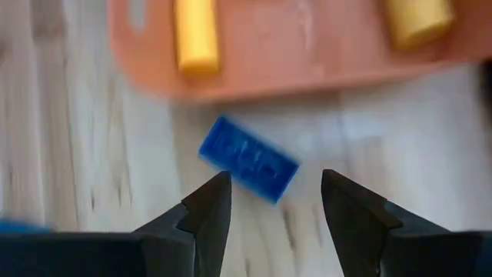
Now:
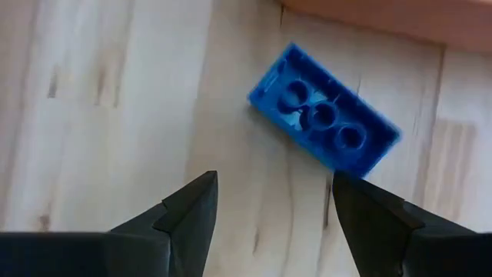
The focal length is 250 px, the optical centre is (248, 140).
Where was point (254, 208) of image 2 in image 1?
[238, 247]
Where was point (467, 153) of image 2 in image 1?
[382, 160]
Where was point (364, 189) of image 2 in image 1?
on the gripper
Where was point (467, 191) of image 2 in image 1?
[391, 189]
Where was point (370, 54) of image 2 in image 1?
[285, 112]
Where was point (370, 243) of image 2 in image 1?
on the gripper
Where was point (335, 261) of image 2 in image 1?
[308, 271]
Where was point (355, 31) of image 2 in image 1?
[269, 100]
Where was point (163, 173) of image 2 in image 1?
hidden
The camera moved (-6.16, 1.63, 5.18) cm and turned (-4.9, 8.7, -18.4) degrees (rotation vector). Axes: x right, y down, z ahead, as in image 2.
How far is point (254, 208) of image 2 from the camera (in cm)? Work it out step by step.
Same point in image 1: (238, 247)
Lens distortion: small
Without the rotation = (238, 247) rotated by (4.9, -8.7, 18.4) degrees = (171, 211)
Parallax in x = 171 - 254 = -83 px
Pixels from centre = 171 - 248 = -77 px
Depth = (focal length * move right - pixels from centre * move ahead) / parallax = (250 * (-6.16) - (-77) * 5.18) / (-83) = (-1540 - (-398.86)) / (-83) = -1141.14 / (-83) = 13.7 cm
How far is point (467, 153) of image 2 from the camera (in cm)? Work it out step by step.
Same point in image 1: (382, 160)
Lens distortion: small
Without the rotation = (382, 160) rotated by (4.9, -8.7, 18.4) degrees = (327, 171)
Parallax in x = 327 - 467 = -140 px
Pixels from centre = 327 - 248 = 79 px
Depth = (focal length * move right - pixels from centre * move ahead) / parallax = (250 * (-6.16) - 79 * 5.18) / (-140) = (-1540 - 409.22) / (-140) = -1949.22 / (-140) = 13.9 cm
